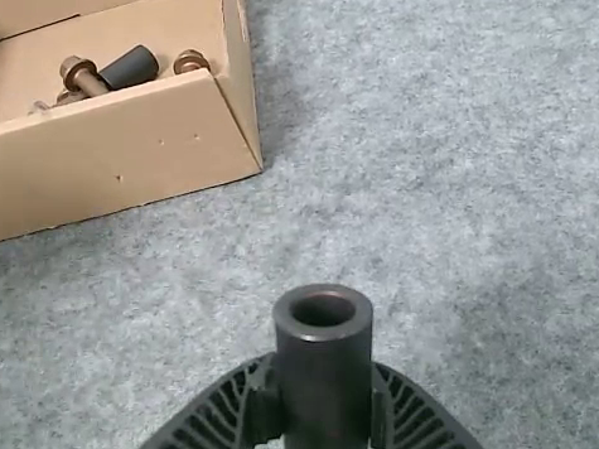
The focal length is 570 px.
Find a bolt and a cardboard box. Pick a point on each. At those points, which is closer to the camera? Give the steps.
Bolt: pixel (189, 59), depth ~ 32.9 cm
Cardboard box: pixel (22, 172), depth ~ 26.9 cm
Compare the depths: 26.9 < 32.9
Closer: cardboard box
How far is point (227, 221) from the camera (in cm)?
28.9
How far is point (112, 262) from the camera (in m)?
0.289
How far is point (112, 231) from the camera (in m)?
0.299
